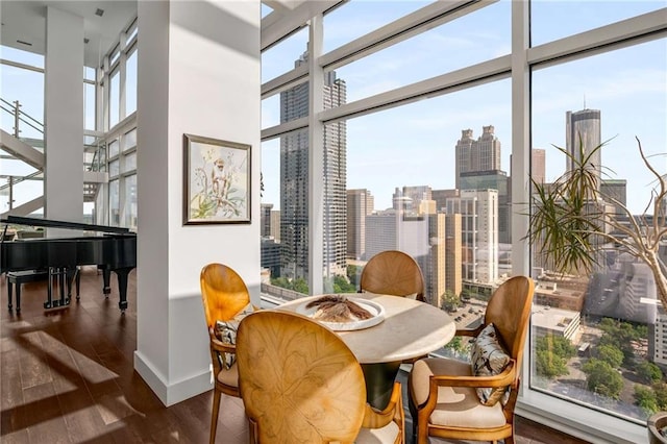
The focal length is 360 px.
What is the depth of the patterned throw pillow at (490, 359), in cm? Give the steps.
Edge pixels: (487, 324), (503, 401)
Physical span ≈ 38.0 cm
Span in the image = √((503 - 487)² + (401 - 324)²) = 79 px
Depth = focal length · physical span / span in the image = 360 · 38.0 / 79 = 173.2 cm
